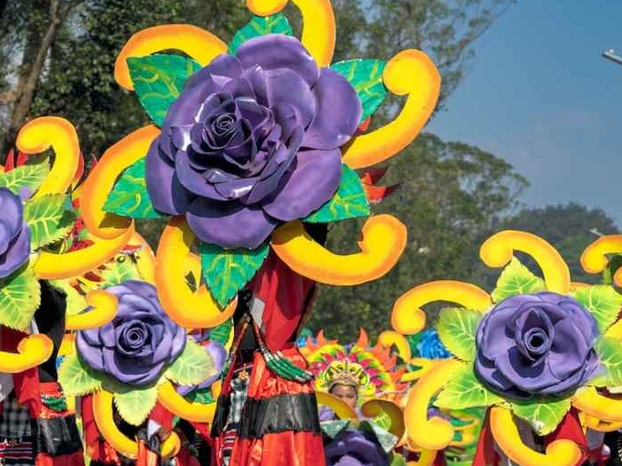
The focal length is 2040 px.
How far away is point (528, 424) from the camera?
11.5m

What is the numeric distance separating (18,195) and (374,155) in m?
2.07

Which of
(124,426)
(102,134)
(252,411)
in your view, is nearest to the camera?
(252,411)

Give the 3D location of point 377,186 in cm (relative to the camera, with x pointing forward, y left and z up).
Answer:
(903, -29, 21)

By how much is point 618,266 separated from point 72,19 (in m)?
19.4

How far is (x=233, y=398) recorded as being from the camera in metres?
8.82

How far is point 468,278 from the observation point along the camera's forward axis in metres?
79.3

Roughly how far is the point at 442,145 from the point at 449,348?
222 feet

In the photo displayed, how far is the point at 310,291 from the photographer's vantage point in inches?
349

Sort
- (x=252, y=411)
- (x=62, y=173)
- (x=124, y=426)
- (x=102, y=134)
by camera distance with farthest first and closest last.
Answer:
(x=102, y=134) > (x=124, y=426) > (x=62, y=173) > (x=252, y=411)

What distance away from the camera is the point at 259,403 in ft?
28.2

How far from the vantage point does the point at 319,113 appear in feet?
28.7

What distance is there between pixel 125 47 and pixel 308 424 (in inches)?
77.3

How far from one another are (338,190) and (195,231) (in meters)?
0.64

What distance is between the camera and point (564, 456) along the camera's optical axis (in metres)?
11.2

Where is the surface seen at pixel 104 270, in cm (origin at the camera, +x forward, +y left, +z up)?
(1314, 133, -24)

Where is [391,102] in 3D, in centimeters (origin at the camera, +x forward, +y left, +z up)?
(4937, -194, 315)

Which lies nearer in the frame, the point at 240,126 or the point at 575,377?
the point at 240,126

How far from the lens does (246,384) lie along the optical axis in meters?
8.75

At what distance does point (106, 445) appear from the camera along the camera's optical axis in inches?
553

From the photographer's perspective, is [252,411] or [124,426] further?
[124,426]

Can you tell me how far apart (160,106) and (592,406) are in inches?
143
